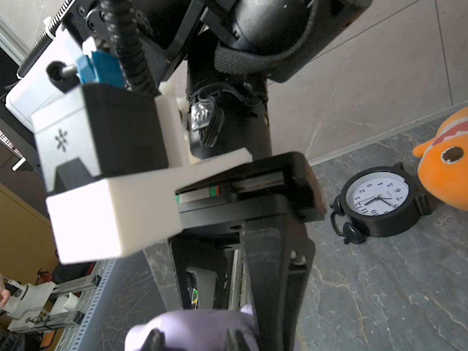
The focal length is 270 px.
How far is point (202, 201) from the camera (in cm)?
14.8
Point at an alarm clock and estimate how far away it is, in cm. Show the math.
Pixel: (382, 200)
Opposite edges: (367, 169), (386, 236)
Apparent span = √((386 - 367)² + (236 - 169)²) = 70 px
Real span ≈ 10.9 cm
Depth = focal length × real span / apparent span = 270 × 10.9 / 70 = 42.0 cm
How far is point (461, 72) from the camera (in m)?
0.506
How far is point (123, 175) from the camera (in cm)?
8.0
